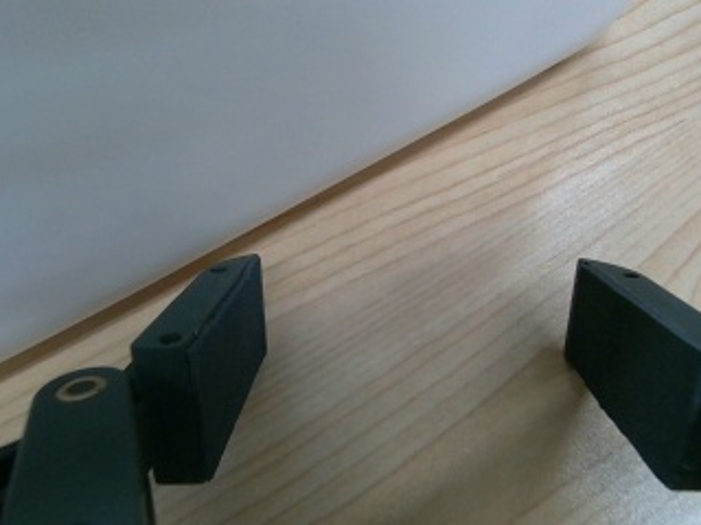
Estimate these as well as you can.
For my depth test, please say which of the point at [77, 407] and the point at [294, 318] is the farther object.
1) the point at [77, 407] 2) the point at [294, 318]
2
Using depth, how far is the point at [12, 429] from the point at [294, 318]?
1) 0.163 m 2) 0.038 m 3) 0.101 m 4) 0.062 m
4
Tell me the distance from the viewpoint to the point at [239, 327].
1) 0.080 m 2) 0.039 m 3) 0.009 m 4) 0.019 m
1
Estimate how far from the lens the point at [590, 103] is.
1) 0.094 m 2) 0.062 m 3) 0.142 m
3
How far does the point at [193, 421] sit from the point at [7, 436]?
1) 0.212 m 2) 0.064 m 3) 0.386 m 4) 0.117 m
2
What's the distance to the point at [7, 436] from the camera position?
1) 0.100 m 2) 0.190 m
1
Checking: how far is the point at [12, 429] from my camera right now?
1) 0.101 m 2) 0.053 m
1
